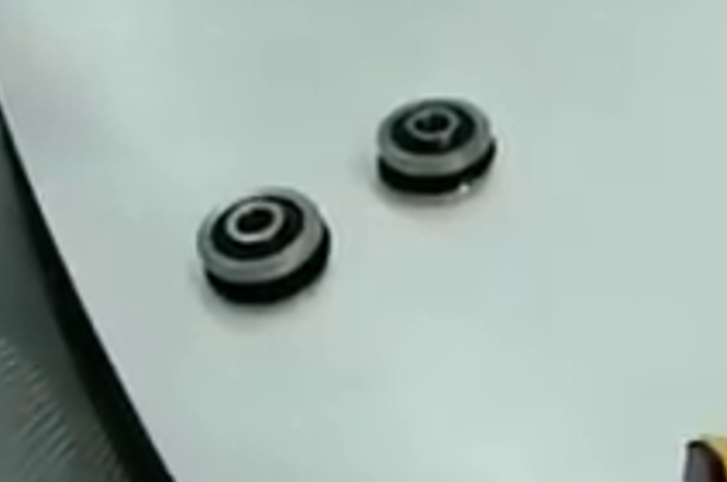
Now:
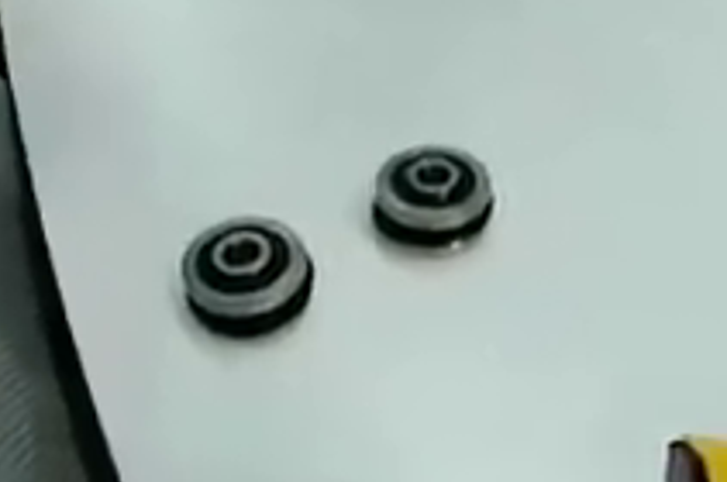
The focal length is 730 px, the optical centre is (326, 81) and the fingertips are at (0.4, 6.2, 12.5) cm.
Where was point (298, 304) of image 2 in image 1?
[316, 266]
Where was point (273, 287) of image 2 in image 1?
[289, 250]
